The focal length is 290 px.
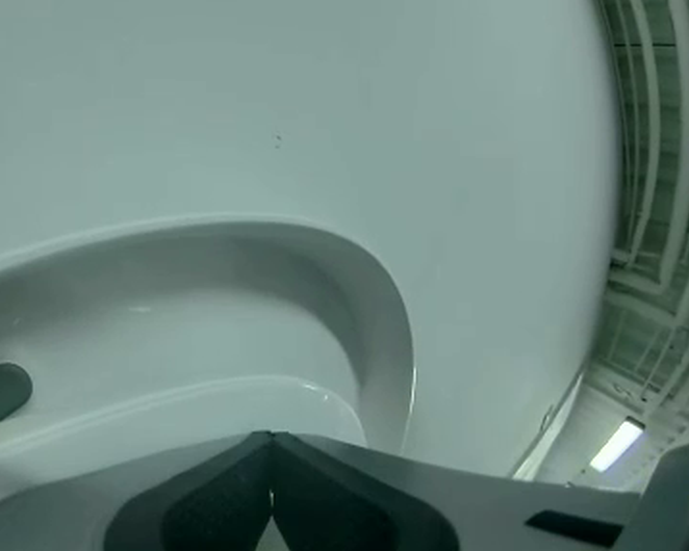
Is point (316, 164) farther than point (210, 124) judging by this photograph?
Yes

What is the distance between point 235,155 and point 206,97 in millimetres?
31

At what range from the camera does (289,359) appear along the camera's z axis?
6.98 inches

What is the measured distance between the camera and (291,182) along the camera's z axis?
0.497ft

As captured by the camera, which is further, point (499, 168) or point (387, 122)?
point (499, 168)

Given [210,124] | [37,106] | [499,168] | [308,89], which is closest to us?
[37,106]

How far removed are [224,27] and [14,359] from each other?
0.177 meters

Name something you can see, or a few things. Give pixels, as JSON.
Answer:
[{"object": "toilet seat", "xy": [37, 322]}]

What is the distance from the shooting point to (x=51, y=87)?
2.55 inches

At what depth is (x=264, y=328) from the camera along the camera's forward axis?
0.521 feet

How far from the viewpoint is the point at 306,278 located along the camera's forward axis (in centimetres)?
17.0

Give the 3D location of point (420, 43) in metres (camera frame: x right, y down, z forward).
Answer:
(0.068, -0.178, 0.199)

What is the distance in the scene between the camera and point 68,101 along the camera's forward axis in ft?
0.234

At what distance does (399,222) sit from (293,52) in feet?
0.440

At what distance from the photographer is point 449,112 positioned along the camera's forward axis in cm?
23.8

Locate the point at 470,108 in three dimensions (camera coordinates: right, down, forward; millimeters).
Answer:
(124, -154, 258)

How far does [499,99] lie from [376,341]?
29.0cm

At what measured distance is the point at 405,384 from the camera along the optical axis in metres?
0.236
